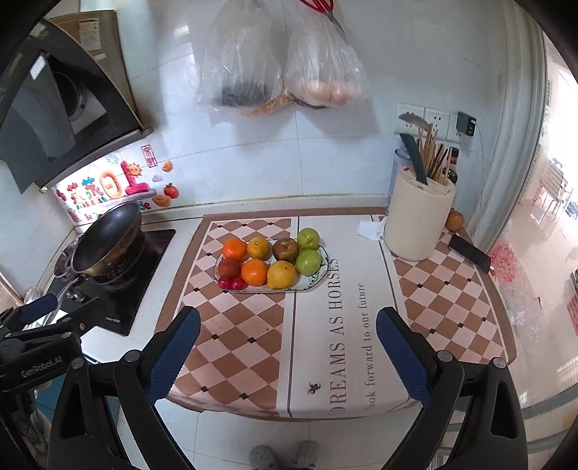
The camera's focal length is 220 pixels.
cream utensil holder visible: Y
